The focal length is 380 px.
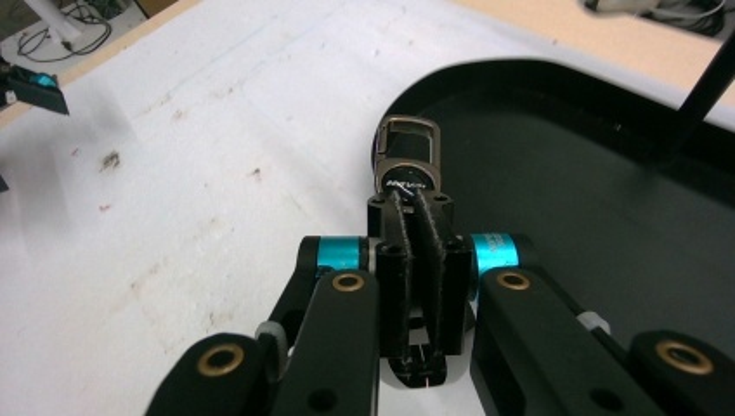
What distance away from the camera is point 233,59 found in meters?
0.388

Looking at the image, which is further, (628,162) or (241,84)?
(241,84)

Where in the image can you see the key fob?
(408, 184)

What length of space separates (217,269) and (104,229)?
0.393ft

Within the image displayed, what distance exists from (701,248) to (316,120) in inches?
10.35

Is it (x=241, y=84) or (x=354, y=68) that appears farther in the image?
(x=241, y=84)

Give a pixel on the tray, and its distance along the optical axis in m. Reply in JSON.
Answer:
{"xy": [555, 174], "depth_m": 0.239}

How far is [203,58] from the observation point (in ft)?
1.319

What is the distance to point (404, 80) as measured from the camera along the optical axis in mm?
314

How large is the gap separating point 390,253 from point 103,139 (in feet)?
1.293

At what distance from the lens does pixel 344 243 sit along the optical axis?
0.294 ft

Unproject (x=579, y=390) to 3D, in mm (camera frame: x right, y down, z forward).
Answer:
(26, 23, 47)

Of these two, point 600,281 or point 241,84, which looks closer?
point 600,281

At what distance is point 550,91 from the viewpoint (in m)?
0.265

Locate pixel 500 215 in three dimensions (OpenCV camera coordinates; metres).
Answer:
(0.082, 0.005, 0.232)

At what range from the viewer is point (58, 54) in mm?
1668

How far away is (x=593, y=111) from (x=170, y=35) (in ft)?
1.489

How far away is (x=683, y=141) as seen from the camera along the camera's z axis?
0.207 meters

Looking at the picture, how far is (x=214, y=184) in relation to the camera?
298mm
